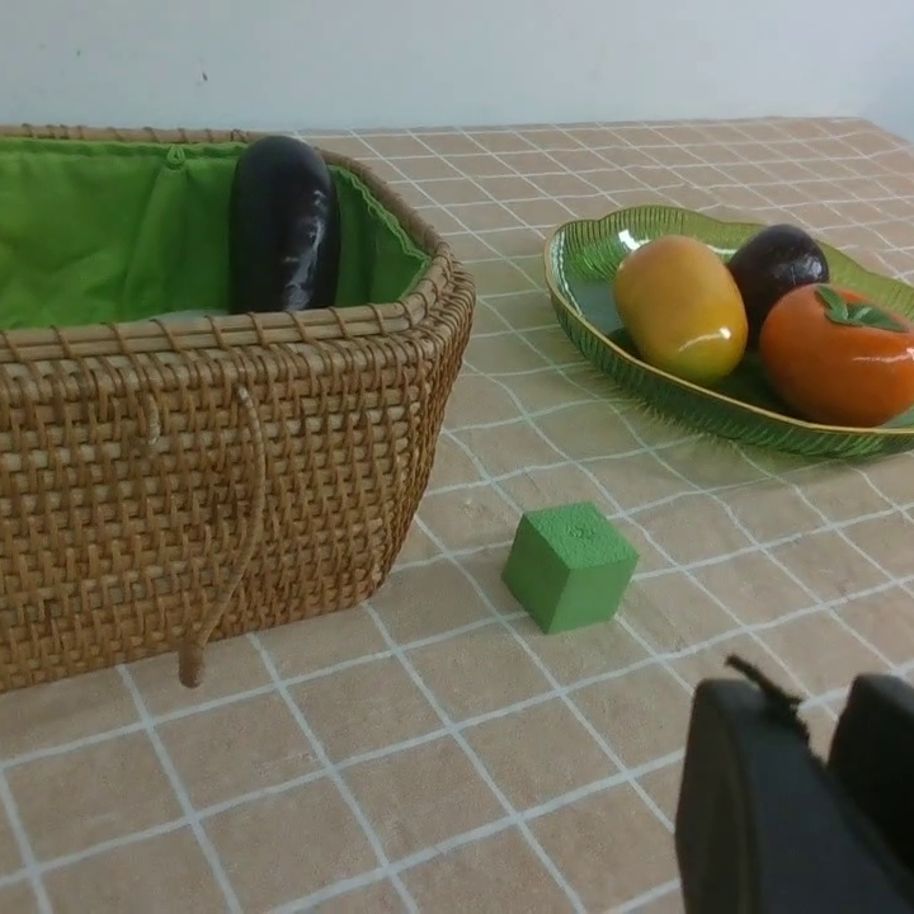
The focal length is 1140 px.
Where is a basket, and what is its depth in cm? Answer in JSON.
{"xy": [48, 481], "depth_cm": 33.1}
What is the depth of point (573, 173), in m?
0.890
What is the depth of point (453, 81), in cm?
89.1
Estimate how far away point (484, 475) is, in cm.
53.0
